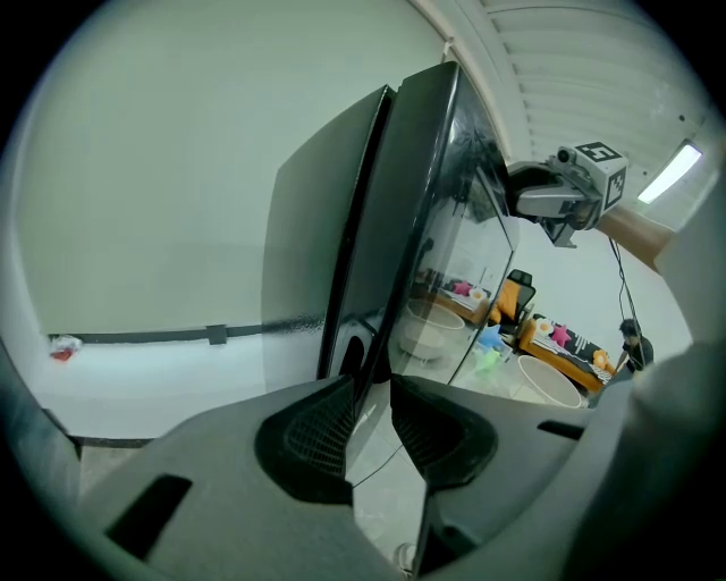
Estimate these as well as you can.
The distance from the camera to the spot at (522, 292) is 182.0 cm.
Seen from the camera, the spot at (214, 318) lies further off than the spot at (277, 404) by about 48.3 cm.
Between the spot at (507, 364) and the spot at (432, 395), the one that lies farther from the camera is the spot at (507, 364).
In terms of distance to the camera, between the spot at (494, 314) and the spot at (312, 395) the larger belongs to the spot at (494, 314).
As the crow flies, the spot at (522, 292) to the spot at (507, 364) is 96.2 cm.
